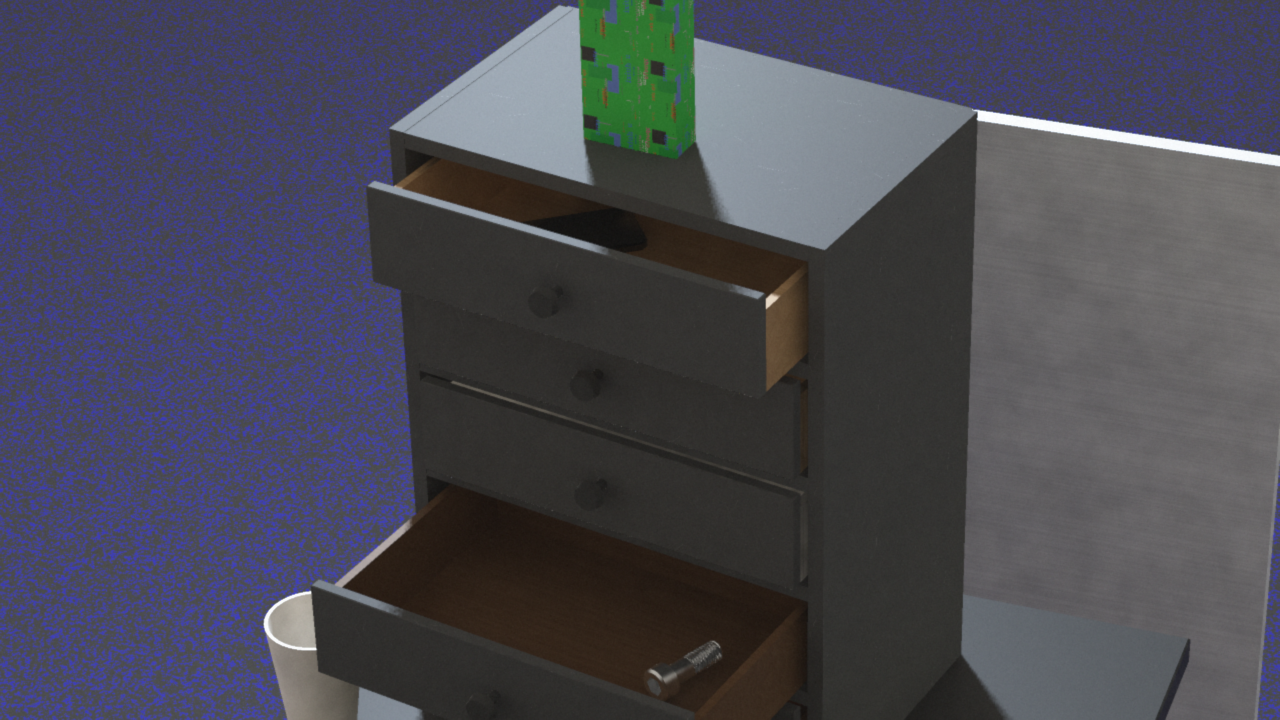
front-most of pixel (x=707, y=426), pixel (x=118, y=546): Pixel (x=707, y=426).
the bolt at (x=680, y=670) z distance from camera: 3.07 metres.
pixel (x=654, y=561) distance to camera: 3.23 metres.
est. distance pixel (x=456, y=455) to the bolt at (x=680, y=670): 0.29 metres.
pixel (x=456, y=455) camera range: 3.16 metres.
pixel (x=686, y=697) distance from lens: 3.08 metres.
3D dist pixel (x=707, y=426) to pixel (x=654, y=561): 0.28 metres.
